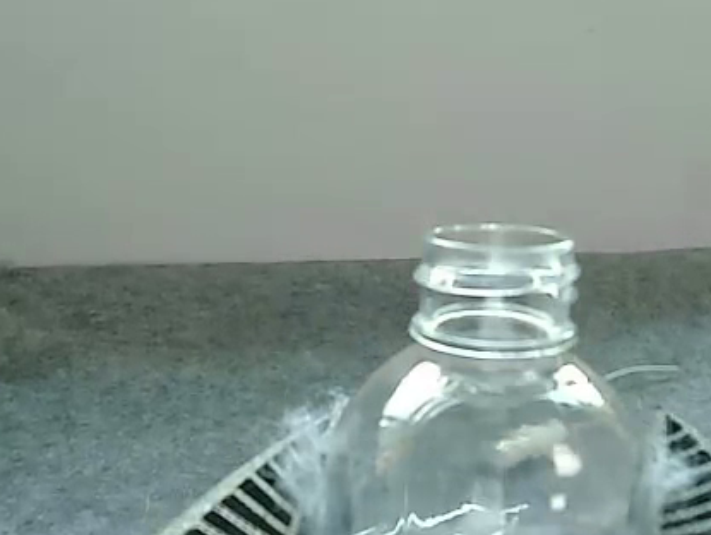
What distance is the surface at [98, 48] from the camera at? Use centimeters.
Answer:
40.4 cm.
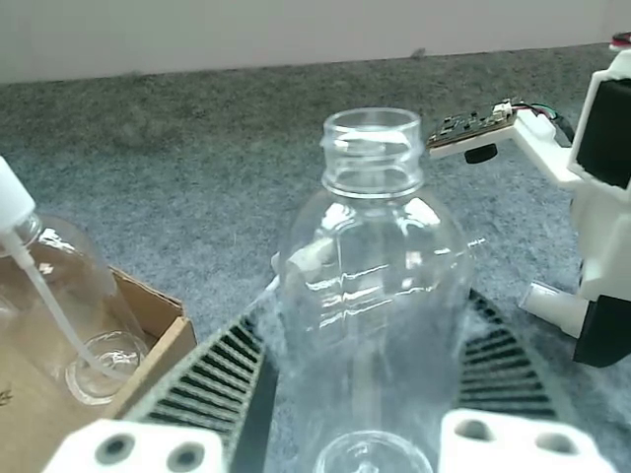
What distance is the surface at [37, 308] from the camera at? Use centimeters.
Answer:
15.4 cm.
